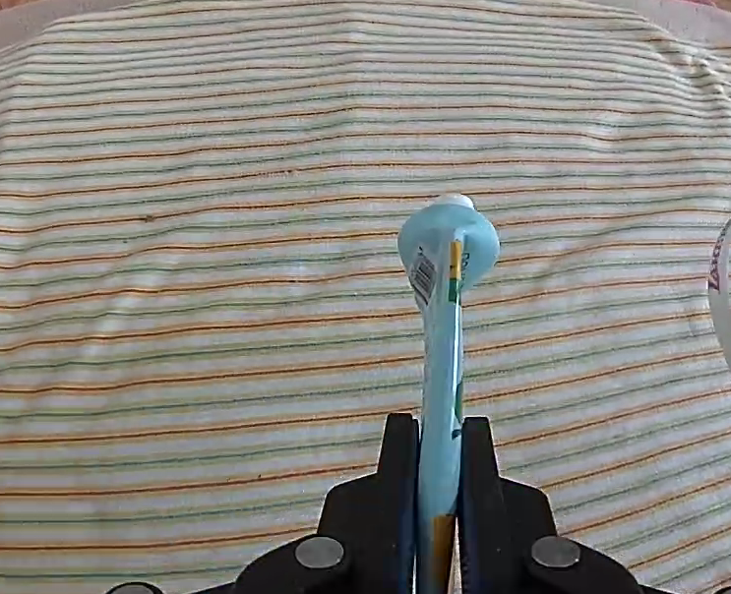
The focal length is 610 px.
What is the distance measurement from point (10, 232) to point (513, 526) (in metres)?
0.23

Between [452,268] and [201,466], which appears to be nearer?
[452,268]

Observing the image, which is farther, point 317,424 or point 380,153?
point 380,153

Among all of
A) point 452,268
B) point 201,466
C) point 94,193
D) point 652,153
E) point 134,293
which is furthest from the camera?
point 652,153

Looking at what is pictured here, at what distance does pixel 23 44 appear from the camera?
28.1 cm

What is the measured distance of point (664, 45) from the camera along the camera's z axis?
0.34 m

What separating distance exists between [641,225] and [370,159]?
4.96 inches

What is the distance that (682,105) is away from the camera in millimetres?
308

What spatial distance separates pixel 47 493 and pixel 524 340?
0.18m

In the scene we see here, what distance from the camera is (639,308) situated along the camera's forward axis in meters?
0.23

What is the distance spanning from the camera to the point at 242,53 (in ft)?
0.95

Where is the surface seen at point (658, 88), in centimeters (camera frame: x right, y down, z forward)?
(17.2, -12.4, 31.4)

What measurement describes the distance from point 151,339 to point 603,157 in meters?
0.22

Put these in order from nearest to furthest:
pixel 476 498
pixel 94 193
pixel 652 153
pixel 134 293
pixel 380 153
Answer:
pixel 476 498 → pixel 134 293 → pixel 94 193 → pixel 380 153 → pixel 652 153

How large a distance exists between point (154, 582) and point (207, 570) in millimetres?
18

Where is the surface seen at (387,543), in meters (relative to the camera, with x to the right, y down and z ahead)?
(0.003, 0.036, 0.084)

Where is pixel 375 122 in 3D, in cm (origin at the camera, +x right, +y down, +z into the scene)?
(0.4, -8.0, 27.0)

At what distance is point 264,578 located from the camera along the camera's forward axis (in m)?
0.07

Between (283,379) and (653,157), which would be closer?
(283,379)

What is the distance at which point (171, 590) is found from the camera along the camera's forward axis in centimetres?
16.5

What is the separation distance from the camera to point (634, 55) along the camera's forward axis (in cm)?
32.8

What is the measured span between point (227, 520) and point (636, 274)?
0.616 ft

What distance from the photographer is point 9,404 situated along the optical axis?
189 millimetres
